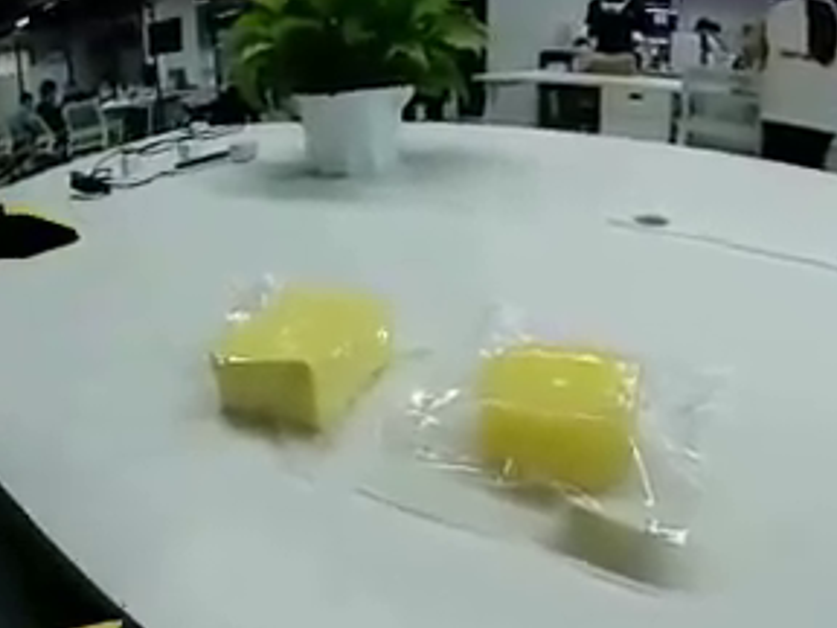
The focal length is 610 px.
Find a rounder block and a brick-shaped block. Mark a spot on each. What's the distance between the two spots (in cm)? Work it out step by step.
Rounder block: at (559, 411), depth ≈ 26.4 cm
Brick-shaped block: at (303, 356), depth ≈ 30.5 cm
Offset across the image ≈ 12.9 cm
Depth offset = 30.5 - 26.4 = 4.1 cm
Straight-line distance = √(offset across the image² + depth offset²) = √(12.9² + 4.1²) = 13.5 cm
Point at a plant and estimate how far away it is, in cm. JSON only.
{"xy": [353, 56], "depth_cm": 73.3}
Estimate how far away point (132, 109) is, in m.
5.009
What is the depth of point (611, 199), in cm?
71.9
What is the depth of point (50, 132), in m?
4.496
